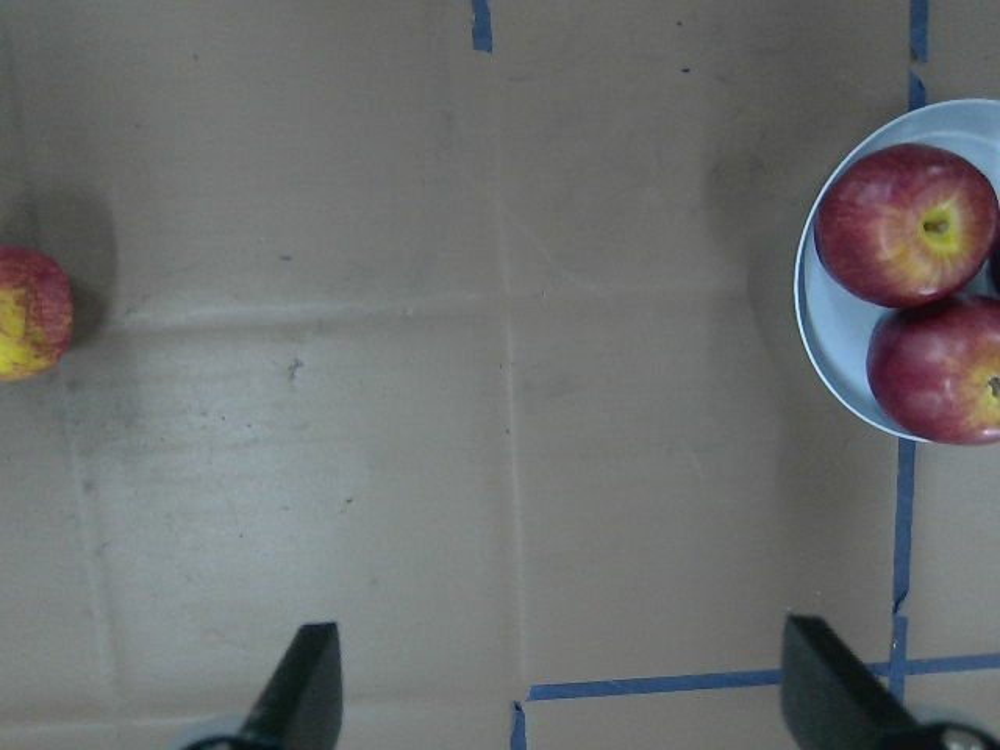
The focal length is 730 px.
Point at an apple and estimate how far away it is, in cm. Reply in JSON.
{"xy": [908, 222], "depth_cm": 33.5}
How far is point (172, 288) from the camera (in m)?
0.40
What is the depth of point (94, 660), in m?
0.43
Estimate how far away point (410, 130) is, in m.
0.39
